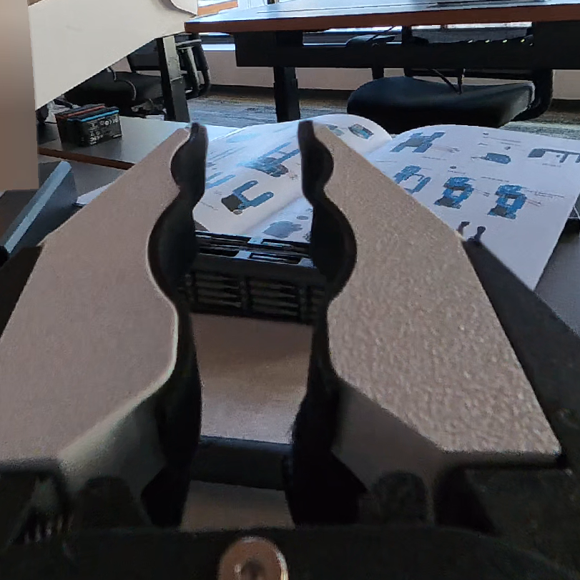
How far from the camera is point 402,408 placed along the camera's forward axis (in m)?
0.073

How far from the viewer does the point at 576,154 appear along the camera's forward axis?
0.496 meters

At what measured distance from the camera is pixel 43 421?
70 millimetres

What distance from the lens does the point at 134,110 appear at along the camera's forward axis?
2.318 m

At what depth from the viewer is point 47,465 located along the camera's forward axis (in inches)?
2.63

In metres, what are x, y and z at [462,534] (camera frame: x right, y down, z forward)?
(0.016, 0.021, 0.059)

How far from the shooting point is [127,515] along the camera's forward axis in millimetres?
63

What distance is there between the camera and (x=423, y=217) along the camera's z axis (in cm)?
10.0

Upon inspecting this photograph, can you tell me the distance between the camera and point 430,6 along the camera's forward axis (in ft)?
3.976

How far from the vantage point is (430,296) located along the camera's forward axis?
8.7cm
